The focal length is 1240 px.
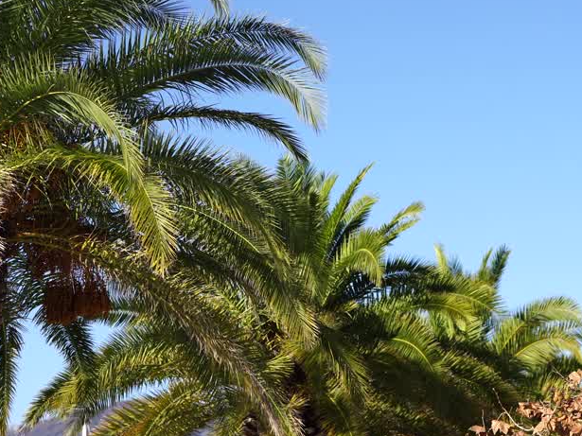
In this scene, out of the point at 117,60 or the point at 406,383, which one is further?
the point at 406,383

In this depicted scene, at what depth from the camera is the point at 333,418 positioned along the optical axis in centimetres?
1703

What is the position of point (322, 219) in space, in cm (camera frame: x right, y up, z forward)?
(44, -3, 1744)

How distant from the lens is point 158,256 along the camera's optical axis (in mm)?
9555

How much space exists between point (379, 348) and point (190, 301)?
6.71 meters

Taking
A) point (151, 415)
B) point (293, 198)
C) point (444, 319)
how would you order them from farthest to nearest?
point (444, 319)
point (151, 415)
point (293, 198)

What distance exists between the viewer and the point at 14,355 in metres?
13.4

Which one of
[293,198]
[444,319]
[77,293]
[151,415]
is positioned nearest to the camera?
[77,293]

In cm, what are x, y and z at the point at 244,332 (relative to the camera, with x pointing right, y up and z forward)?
(-44, -110, 1196)

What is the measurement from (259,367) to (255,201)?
63.7 inches

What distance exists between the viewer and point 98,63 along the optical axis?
38.0ft

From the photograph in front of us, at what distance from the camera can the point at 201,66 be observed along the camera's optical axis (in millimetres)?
11606

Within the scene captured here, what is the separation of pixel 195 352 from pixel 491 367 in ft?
24.9

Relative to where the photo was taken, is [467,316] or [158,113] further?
[467,316]

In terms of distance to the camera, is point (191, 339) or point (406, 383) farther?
point (406, 383)

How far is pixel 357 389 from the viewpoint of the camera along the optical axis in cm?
1504

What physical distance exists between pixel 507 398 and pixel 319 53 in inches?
333

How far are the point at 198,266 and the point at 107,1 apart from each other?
102 inches

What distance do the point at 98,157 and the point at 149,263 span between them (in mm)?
1273

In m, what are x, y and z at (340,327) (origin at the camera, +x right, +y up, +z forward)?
(0.69, -1.54, 17.28)

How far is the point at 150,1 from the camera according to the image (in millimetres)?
11826

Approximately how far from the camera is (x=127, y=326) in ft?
57.2

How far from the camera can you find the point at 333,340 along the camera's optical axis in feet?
49.6
